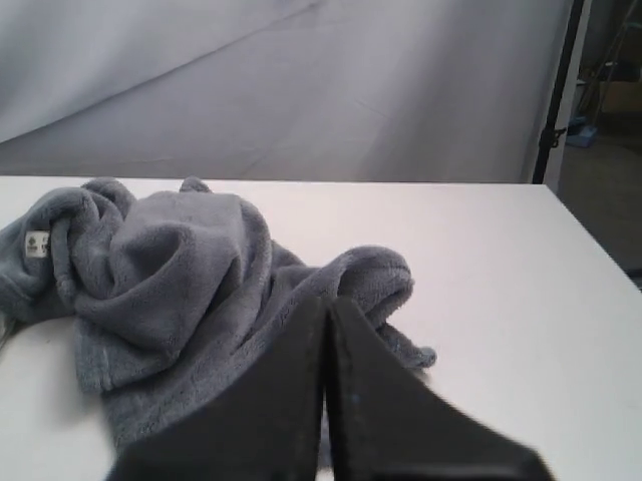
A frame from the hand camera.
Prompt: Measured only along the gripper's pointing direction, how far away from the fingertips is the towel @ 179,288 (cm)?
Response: Approx. 22.5 cm.

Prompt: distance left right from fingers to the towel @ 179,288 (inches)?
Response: 4.1 in left, more or less.

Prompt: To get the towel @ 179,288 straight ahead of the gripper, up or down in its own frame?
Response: It's down in the gripper's frame.

